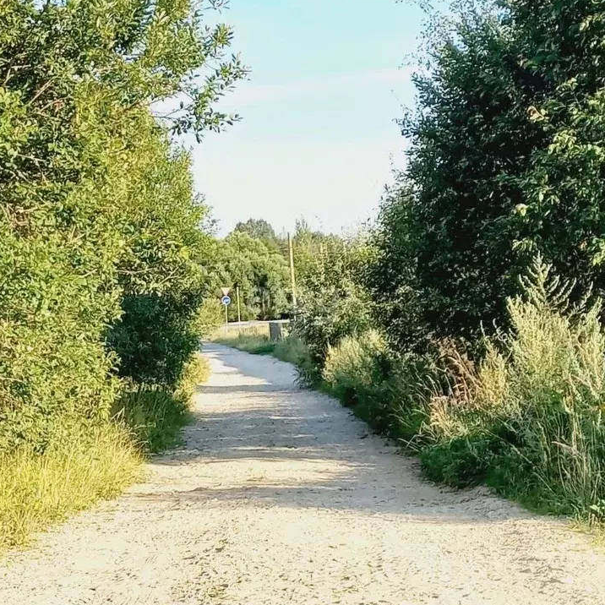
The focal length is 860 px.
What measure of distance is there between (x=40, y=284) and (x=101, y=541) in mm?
2346

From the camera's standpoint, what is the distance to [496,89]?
1140cm

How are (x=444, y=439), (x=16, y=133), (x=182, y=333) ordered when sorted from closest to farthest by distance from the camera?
(x=16, y=133) < (x=444, y=439) < (x=182, y=333)

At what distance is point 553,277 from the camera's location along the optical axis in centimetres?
1140

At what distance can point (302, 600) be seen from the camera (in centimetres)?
549

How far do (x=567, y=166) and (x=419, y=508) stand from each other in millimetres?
4387

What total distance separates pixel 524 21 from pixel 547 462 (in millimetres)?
6288

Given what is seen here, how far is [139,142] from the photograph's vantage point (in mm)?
9881

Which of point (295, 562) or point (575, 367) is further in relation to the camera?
point (575, 367)

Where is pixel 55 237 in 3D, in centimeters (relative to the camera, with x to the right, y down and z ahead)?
(-228, -61, 790)

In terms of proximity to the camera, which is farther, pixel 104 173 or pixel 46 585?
pixel 104 173

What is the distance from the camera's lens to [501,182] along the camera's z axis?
11032 mm

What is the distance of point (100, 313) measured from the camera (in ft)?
31.5

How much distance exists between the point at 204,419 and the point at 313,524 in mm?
12138

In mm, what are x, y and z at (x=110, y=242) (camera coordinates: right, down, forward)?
(-1963, -617, 8729)

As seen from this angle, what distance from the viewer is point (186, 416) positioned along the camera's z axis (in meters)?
19.0

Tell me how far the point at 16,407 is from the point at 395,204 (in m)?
8.68

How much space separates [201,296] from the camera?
693 inches

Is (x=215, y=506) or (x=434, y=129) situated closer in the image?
(x=215, y=506)

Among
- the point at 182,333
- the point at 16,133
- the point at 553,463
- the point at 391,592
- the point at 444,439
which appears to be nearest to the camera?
the point at 391,592

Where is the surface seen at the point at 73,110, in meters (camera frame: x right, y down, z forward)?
(-2.19, -1.83, 8.15)

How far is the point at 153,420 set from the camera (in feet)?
50.2

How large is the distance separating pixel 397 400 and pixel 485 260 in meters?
3.98
